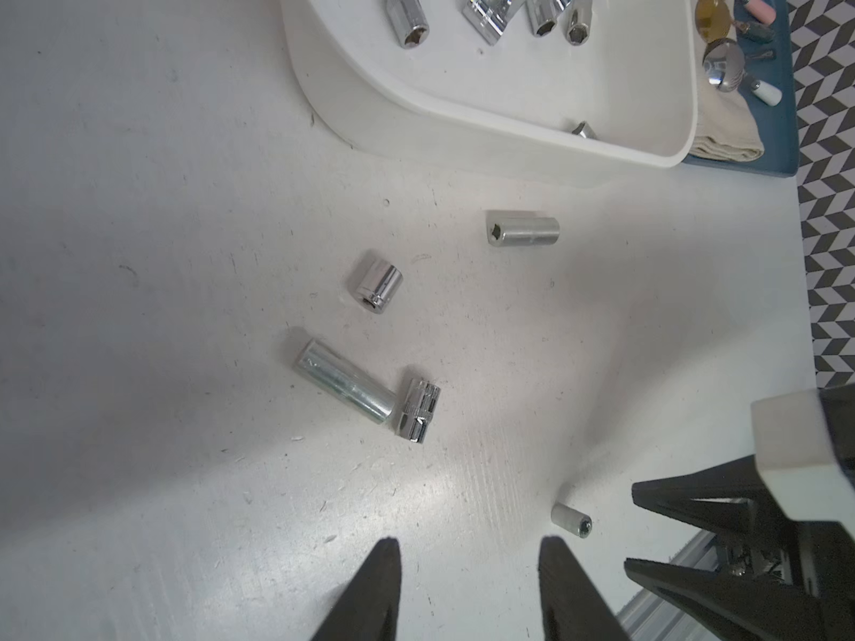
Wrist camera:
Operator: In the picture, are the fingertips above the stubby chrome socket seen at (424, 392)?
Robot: No.
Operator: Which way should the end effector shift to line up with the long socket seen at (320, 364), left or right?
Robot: Left.
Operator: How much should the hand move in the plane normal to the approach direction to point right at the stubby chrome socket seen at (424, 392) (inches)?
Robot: Left by 0.4 in / down by 0.9 in.
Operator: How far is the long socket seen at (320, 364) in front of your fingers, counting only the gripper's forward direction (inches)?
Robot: 3.1 in.
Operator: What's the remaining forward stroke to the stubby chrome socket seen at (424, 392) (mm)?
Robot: 97 mm.
